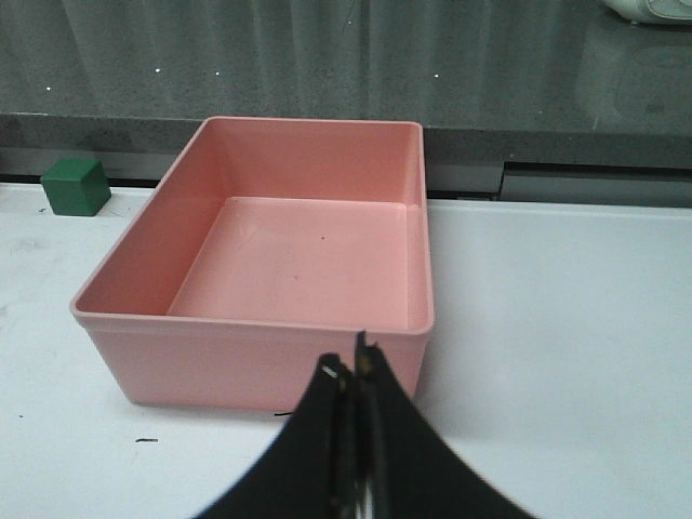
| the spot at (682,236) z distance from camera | 0.584 metres |
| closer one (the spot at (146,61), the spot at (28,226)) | the spot at (28,226) |
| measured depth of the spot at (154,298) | 0.470 metres |
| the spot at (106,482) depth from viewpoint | 0.370 metres |
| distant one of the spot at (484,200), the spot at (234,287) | the spot at (484,200) |
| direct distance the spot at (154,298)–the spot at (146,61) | 0.439 metres |
